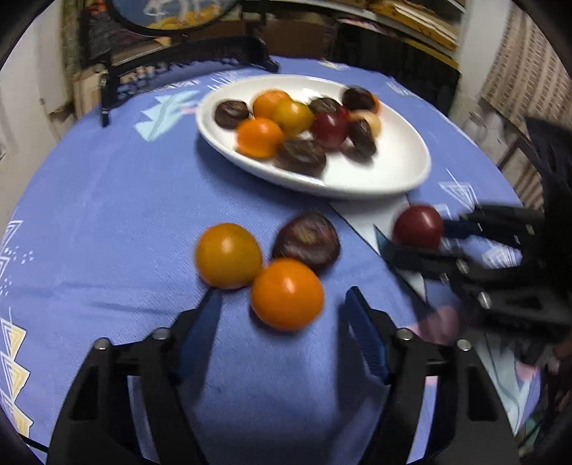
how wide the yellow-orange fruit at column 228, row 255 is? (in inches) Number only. 1.4
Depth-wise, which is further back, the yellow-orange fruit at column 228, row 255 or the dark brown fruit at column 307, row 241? dark brown fruit
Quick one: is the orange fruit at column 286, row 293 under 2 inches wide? Yes.
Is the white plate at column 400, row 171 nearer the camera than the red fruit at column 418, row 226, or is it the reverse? red fruit
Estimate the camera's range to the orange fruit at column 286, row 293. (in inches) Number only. 3.8
